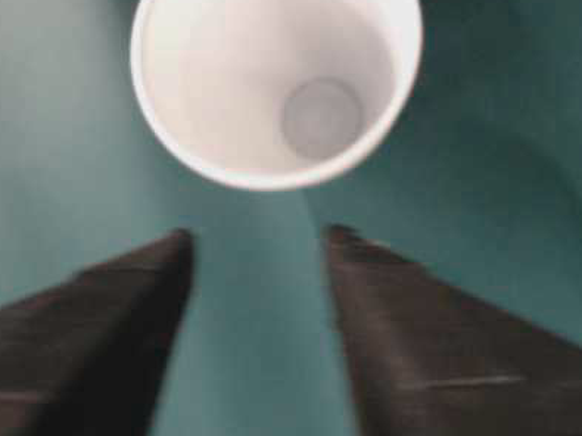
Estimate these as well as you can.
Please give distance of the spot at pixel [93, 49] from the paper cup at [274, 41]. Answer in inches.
I'd say 2.9 in.

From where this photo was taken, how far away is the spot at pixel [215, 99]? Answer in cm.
30.0 cm, roughly.

